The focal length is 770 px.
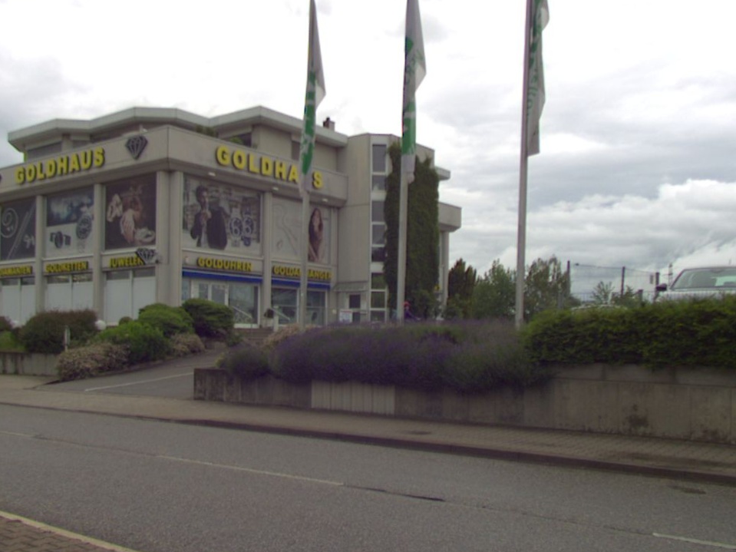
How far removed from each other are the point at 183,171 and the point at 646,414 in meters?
27.3

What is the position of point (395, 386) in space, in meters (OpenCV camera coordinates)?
(0.47, 1.95, 13.95)

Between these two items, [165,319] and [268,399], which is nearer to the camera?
[268,399]

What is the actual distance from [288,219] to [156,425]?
28.7 metres

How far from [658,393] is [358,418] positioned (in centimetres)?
504

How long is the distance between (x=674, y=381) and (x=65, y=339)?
946 inches

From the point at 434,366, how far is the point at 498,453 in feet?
9.92

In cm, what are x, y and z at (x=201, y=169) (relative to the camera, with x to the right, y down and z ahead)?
(-779, -483, 3545)

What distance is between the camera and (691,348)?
36.7ft

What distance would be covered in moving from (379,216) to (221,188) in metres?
13.6

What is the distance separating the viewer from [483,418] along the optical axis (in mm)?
12889

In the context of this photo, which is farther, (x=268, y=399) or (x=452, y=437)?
(x=268, y=399)

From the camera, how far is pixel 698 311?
11203mm

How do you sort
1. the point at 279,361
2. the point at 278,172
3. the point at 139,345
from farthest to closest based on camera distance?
the point at 278,172
the point at 139,345
the point at 279,361

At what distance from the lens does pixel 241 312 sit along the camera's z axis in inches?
1529

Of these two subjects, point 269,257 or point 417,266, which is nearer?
point 269,257

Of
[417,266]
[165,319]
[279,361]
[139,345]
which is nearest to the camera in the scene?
[279,361]

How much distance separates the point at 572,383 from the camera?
12.1 m

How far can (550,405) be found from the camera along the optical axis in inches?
484

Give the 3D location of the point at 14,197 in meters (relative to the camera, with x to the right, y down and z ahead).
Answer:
(-19.65, -4.28, 41.21)

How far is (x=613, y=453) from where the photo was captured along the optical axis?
33.0 feet

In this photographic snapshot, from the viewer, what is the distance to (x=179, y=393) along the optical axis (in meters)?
18.7

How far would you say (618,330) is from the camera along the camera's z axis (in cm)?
1174
